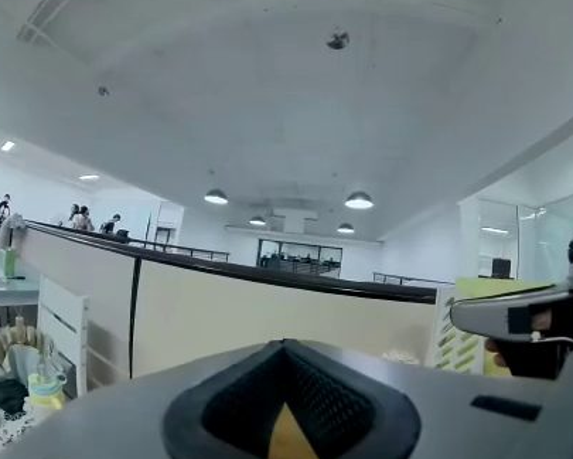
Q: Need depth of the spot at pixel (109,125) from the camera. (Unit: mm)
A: 2984
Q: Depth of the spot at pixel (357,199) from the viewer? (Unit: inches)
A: 147.8
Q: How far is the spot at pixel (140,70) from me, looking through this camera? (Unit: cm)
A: 234.9
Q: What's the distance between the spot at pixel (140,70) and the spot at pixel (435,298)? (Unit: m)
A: 4.055
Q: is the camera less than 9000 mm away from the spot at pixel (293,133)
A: Yep.
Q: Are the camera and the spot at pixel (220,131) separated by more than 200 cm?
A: Yep.
